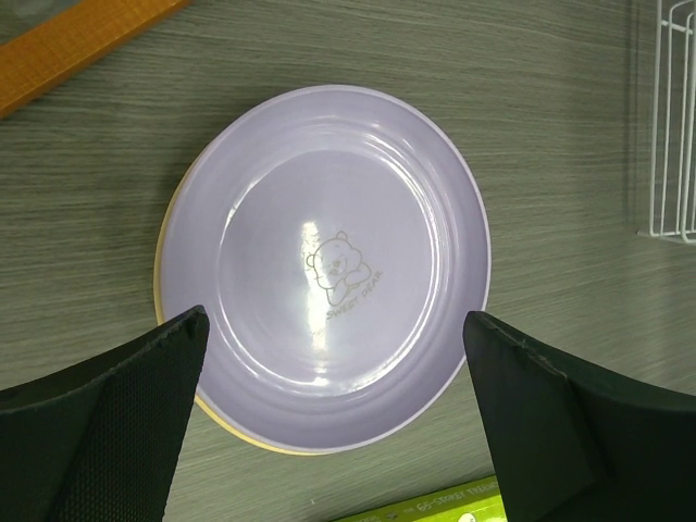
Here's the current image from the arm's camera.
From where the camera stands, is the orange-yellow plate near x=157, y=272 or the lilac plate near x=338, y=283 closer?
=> The orange-yellow plate
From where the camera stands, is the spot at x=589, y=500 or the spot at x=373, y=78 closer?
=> The spot at x=589, y=500
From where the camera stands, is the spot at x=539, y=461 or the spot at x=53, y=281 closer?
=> The spot at x=539, y=461
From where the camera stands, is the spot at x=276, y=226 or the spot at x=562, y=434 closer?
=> The spot at x=562, y=434
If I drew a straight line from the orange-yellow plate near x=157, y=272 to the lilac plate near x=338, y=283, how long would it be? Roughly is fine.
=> Approx. 100 mm
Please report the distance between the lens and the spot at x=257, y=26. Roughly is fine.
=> Approx. 243 mm
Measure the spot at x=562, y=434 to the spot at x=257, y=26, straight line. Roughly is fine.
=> Approx. 251 mm
